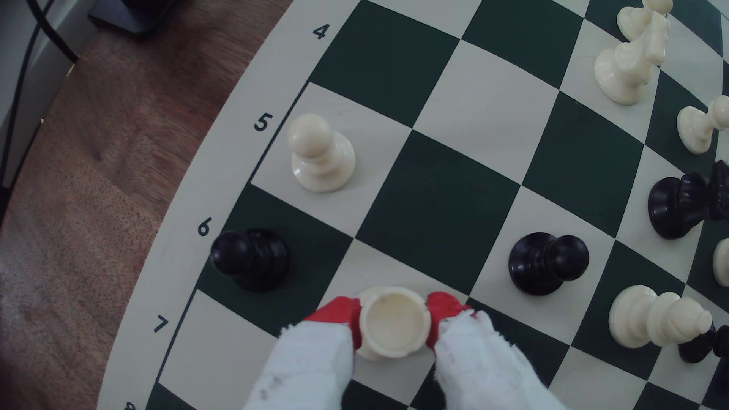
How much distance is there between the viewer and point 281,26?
0.489ft

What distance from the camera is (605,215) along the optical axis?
13.7cm

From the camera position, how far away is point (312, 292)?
5.28 inches

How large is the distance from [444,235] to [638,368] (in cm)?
8.3

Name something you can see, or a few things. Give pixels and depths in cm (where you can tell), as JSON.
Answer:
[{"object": "cream pawn", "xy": [321, 153], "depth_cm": 11.5}, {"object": "black pawn", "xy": [248, 258], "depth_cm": 11.1}, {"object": "green square", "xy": [437, 209], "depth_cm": 13.8}, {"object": "rook", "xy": [396, 324]}]

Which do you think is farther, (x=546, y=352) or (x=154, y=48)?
(x=154, y=48)

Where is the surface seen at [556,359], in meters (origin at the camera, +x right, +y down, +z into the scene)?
(0.054, 0.045, 0.130)

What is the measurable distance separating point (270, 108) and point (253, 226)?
0.039 metres

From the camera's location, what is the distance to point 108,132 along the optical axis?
14.6cm

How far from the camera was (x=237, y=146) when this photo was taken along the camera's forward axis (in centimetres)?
14.2

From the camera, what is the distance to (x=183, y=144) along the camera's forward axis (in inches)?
5.66

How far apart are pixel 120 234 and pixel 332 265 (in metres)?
0.077

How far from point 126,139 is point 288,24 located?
0.072 meters

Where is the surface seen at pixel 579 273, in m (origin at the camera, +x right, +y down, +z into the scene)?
(0.049, 0.015, 0.107)

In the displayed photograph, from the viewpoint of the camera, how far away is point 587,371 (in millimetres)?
129

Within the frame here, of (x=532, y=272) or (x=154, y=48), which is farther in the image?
(x=154, y=48)

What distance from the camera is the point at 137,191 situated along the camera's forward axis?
0.464 ft
